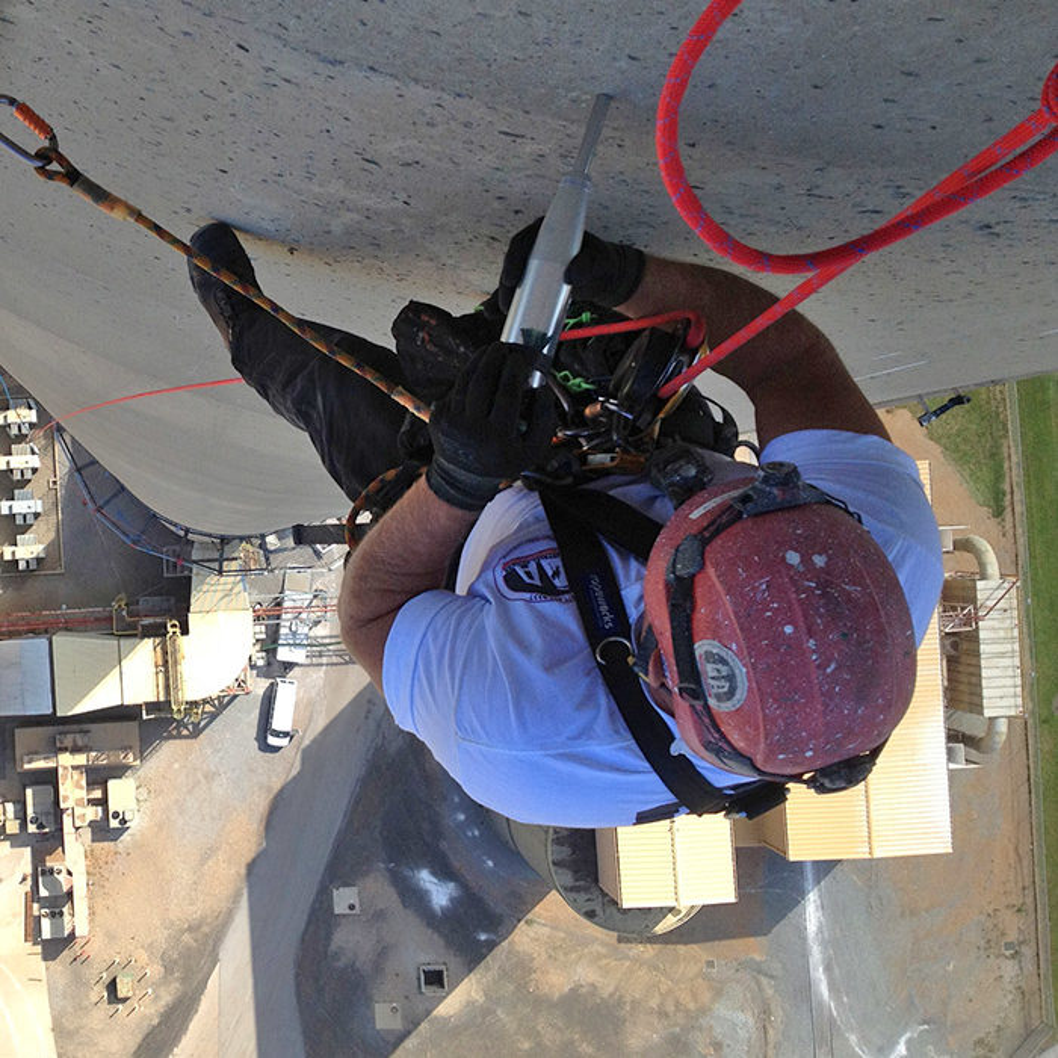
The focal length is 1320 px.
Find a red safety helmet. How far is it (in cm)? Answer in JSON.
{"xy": [780, 629], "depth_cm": 131.7}
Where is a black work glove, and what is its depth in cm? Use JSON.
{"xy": [488, 426], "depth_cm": 143.9}
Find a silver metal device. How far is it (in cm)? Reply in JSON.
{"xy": [555, 253], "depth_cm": 155.2}
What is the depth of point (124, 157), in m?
1.693
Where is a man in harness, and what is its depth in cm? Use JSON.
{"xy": [646, 563], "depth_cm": 154.0}
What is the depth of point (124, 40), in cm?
143.6
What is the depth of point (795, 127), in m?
1.473
